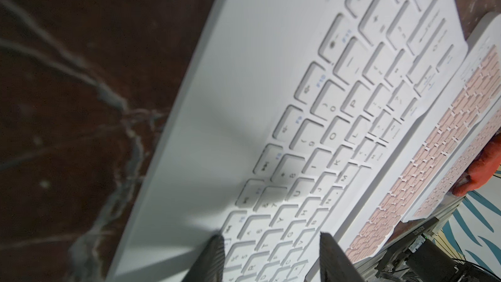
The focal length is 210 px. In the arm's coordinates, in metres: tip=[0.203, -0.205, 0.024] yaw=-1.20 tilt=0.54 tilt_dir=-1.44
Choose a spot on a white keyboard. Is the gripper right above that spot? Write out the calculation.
White keyboard: at (331, 49)
Going straight down, the gripper lands at: (259, 222)
Gap right in the image ≈ 0.032 m
Gap up in the image ≈ 0.073 m
Image right, in the arm's axes = (cos(yaw), sin(yaw)) = (cos(-1.20), sin(-1.20)) = (0.362, -0.932)
Image up, in the arm's axes = (-sin(yaw), cos(yaw)) = (0.932, 0.362)
Move = gap right · image right + gap up · image up = 0.032 · (0.362, -0.932) + 0.073 · (0.932, 0.362) = (0.080, -0.003) m
Goal = tip + move = (0.203, -0.205) + (0.080, -0.003) = (0.283, -0.208) m
Distance to move = √(0.080² + (-0.003)²) = 0.080 m
Lined up (within 0.02 m)? 0.080 ≥ 0.02, so no
